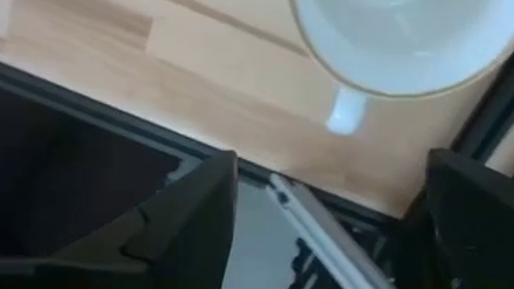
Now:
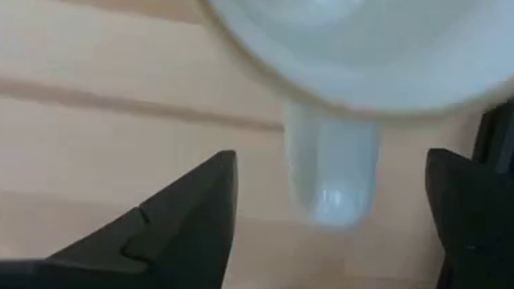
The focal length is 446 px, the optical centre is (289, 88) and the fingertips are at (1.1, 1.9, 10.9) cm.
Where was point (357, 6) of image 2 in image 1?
[406, 0]
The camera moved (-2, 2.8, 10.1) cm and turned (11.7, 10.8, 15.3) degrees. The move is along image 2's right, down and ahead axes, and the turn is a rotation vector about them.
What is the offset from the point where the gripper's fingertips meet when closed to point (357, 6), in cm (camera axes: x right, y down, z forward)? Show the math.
In image 1: (406, 0)
Lens distortion: small
With the camera's turn undone = (406, 0) rotated by (-11.7, -10.8, -15.3) degrees = (304, 77)
Disparity in y = 77 − 6 = 71 px
Pixels from centre = 77 − 88 = -11 px
Depth = (focal length × move down − pixels from centre × move ahead) ÷ disparity = (446 × 2.8 − (-11) × 10.1) ÷ 71 = (1248.8 − (-111.1)) ÷ 71 = 1359.9 ÷ 71 = 19.2 cm
Right of the camera = (x − centre x) × depth ÷ focal length = (357 − 289) × 19.2 ÷ 446 = 2.9 cm
Down from the camera = (y − centre y) × depth ÷ focal length = (6 − 88) × 19.2 ÷ 446 = -3.5 cm
Offset = (right, down, depth) − fingertips = (2.9, -3.5, 19.2) − (1.1, 1.9, 10.9) = (1.8, -5.4, 8.3) cm
Between the fingers? no
